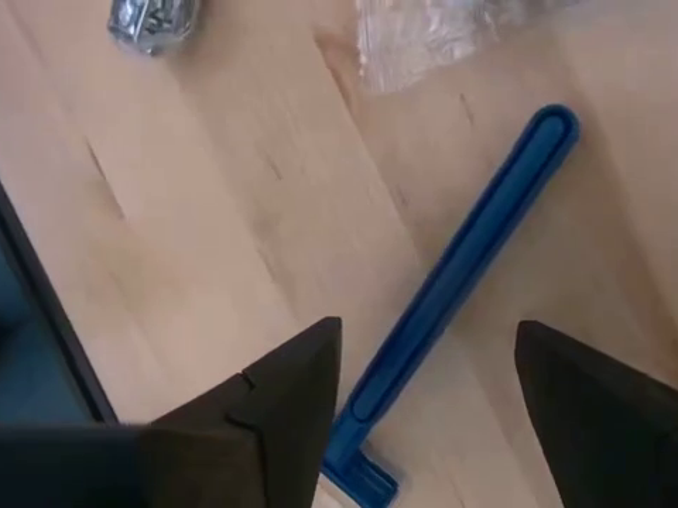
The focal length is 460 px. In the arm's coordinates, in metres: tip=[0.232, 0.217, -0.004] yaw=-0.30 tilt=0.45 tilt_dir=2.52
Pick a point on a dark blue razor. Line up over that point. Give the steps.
Dark blue razor: pixel (458, 275)
Going straight down, the gripper lands at: (440, 335)
Error right in the image ≈ 0.005 m
Error up in the image ≈ 0.015 m
Image right, in the arm's axes = (cos(yaw), sin(yaw)) = (cos(-0.30), sin(-0.30)) = (0.955, -0.296)
Image up, in the arm's axes = (-sin(yaw), cos(yaw)) = (0.296, 0.955)
Move = error right × image right + error up × image up = 0.005 × (0.955, -0.296) + 0.015 × (0.296, 0.955) = (0.009, 0.013) m
New position = tip + move = (0.232, 0.217) + (0.009, 0.013) = (0.241, 0.230) m
Distance to move = √(0.009² + 0.013²) = 0.016 m
Lined up to begin with (within 0.02 m)? 0.016 < 0.02, so yes
